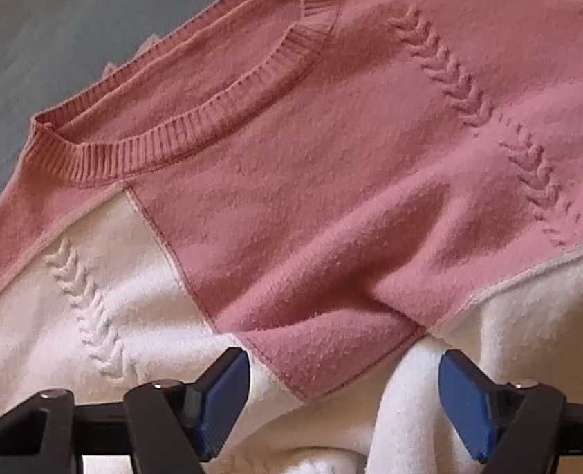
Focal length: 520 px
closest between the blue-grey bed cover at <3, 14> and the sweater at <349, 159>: The sweater
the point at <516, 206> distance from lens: 20.7 centimetres
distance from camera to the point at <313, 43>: 27.2 centimetres
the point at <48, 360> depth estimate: 25.6 centimetres
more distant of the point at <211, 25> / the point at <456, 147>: The point at <211, 25>
